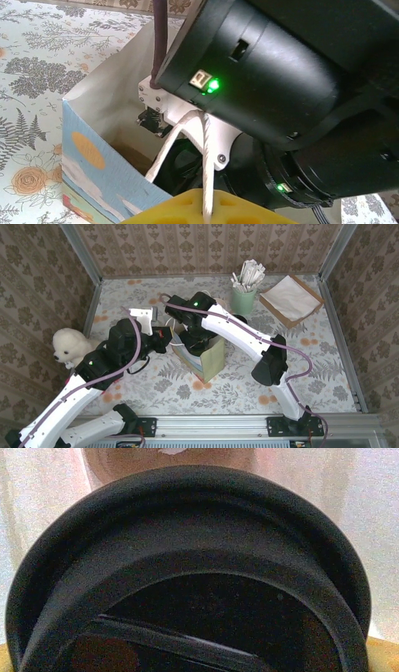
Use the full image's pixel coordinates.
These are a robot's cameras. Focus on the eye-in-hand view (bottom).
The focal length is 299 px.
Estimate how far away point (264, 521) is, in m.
0.063
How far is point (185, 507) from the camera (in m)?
0.061
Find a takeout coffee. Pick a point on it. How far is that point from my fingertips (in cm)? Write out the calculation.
Where the fingertips would meet: pixel (189, 645), depth: about 9.3 cm
Takeout coffee: pixel (191, 540), depth: about 5.1 cm
Forward = object depth - fingertip depth = 5.1 - 9.3 = -4.2 cm
Right of the fingertips: about 0.0 cm
Down from the fingertips: about -3.4 cm
Total distance = sqrt(forward^2 + right^2 + down^2) = sqrt((-4.2)^2 + 0.0^2 + (-3.4)^2) = 5.4 cm
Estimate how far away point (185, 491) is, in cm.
6.0
